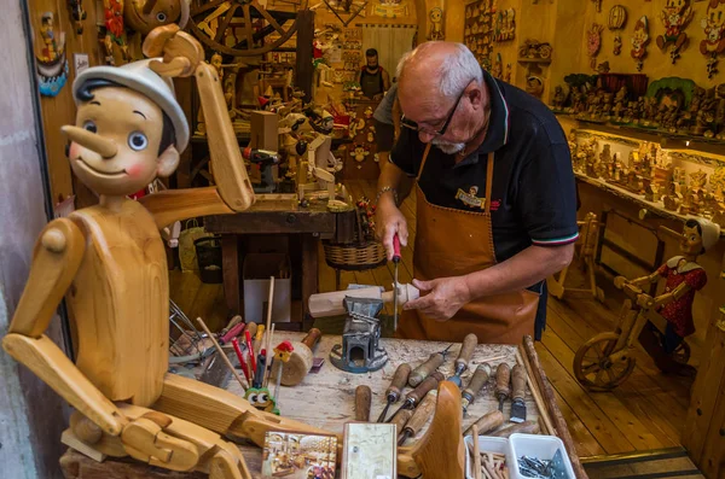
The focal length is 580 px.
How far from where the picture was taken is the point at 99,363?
1099 millimetres

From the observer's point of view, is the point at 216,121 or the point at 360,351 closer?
the point at 216,121

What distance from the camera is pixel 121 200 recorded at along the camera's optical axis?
3.71 ft

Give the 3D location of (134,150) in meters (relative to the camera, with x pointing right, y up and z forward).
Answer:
(-0.42, 0.16, 1.06)

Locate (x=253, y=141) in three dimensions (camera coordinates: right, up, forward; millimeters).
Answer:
(-666, 597, 3551)

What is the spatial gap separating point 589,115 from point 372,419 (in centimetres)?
458

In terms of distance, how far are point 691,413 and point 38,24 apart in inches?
121

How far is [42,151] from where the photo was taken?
1.26m

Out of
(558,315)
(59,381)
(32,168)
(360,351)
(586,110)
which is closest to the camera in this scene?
(59,381)

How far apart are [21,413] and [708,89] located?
4282 millimetres

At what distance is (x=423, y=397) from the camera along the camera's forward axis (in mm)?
1472

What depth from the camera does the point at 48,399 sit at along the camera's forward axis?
51.2 inches

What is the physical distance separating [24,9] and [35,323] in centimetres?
64

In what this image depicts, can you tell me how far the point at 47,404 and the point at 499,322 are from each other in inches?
53.9

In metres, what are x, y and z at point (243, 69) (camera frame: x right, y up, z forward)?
(-1.00, 1.43, 4.88)

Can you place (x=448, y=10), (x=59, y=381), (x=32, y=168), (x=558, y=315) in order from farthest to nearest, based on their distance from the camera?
(x=448, y=10), (x=558, y=315), (x=32, y=168), (x=59, y=381)

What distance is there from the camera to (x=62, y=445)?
1.36 metres

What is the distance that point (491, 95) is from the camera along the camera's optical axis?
1.83m

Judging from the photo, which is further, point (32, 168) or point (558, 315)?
point (558, 315)

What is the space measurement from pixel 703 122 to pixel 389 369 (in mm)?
3175

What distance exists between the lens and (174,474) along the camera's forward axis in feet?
3.84

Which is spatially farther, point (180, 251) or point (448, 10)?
point (448, 10)

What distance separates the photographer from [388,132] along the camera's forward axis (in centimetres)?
587
